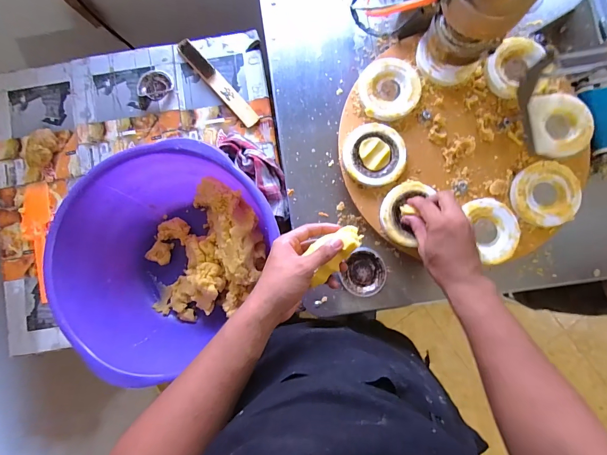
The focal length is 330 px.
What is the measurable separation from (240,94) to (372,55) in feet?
0.863

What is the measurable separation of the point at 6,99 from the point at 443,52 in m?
0.817

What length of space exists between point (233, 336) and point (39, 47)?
1015 millimetres

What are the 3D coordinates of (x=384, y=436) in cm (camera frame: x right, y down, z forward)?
(6.5, 16.7, 26.7)

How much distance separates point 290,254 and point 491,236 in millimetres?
325

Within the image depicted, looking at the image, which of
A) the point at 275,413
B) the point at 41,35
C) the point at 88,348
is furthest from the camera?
the point at 41,35

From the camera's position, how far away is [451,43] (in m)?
0.475

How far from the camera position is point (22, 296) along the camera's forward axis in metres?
0.648

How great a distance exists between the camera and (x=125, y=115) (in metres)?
0.674

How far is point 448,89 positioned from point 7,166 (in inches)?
33.11

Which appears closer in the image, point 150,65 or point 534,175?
point 534,175

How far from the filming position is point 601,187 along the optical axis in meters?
0.575

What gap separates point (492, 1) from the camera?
0.400 metres

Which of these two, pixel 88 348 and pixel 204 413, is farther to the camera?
pixel 88 348

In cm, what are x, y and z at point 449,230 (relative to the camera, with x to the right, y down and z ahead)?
(18.7, 0.4, 42.9)

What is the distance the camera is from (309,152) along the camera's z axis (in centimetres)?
60.5

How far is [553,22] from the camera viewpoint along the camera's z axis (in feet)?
1.897

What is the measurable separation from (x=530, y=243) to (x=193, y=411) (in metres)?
0.530

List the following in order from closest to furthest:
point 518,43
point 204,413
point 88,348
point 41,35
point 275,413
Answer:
point 275,413
point 204,413
point 88,348
point 518,43
point 41,35

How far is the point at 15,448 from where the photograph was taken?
709mm

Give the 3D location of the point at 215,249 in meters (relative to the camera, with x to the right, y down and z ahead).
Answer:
(-0.156, 0.039, 0.592)

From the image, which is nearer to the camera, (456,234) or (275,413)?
(275,413)

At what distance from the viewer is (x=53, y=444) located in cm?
77.3
